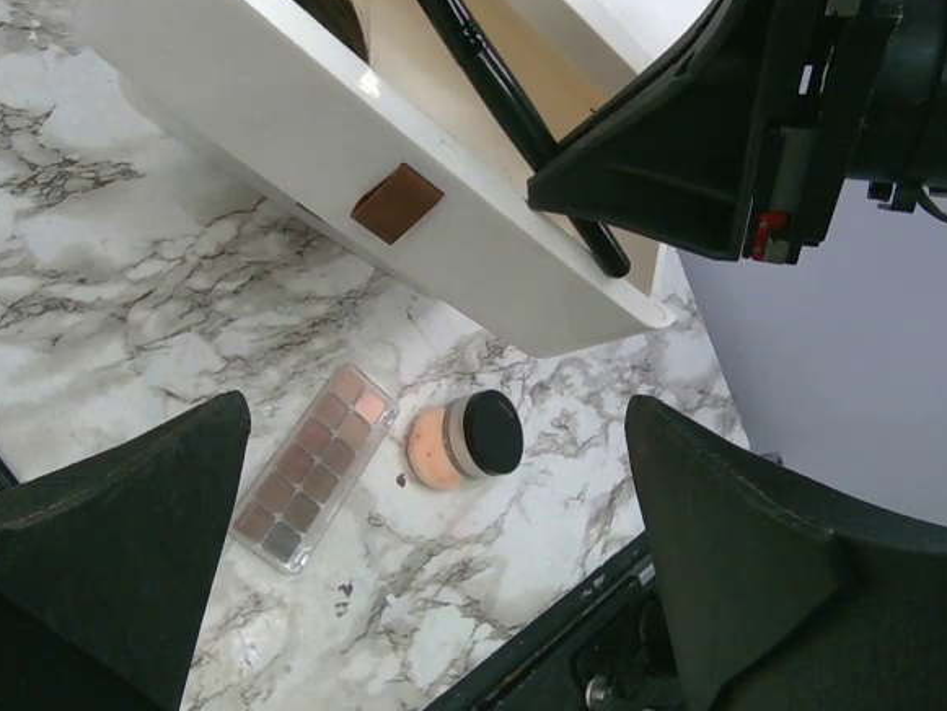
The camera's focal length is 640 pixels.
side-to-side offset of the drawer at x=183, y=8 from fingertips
left 3.3 inches
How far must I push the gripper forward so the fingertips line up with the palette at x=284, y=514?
3.0 inches
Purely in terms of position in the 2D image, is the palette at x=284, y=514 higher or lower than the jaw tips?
lower
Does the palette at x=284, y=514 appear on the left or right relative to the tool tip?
left
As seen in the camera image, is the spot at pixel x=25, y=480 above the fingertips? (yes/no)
no
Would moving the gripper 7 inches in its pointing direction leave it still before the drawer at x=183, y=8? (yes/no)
no
